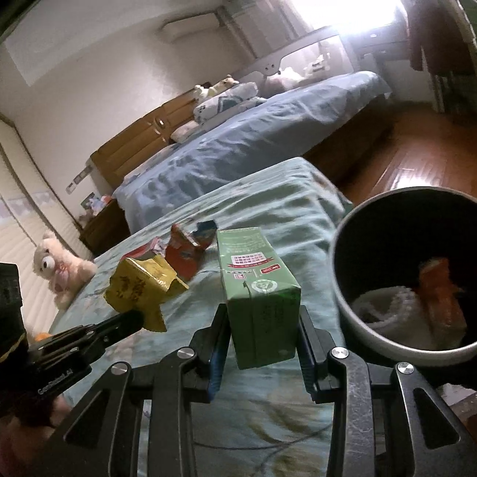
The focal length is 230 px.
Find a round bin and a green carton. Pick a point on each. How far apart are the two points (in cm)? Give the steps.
Round bin: pixel (398, 229), depth ≈ 23.8 cm
Green carton: pixel (262, 292), depth ≈ 9.0 cm
Difference across the image ≈ 17.4 cm
Depth difference = 23.8 - 9.0 = 14.8 cm
Straight-line distance = sqrt(difference across the image^2 + depth difference^2) = sqrt(17.4^2 + 14.8^2) = 22.8 cm
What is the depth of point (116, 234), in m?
1.95
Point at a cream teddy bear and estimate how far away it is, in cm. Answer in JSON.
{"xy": [66, 272], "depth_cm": 46.1}
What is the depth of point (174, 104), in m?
2.12
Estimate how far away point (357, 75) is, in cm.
102.2
